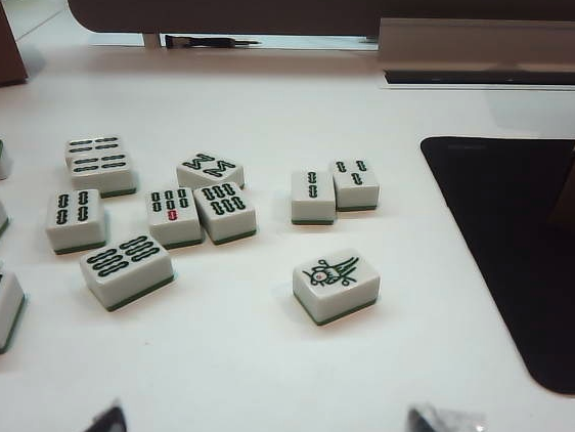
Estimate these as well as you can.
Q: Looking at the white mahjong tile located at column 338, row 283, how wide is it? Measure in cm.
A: Approx. 4.8 centimetres
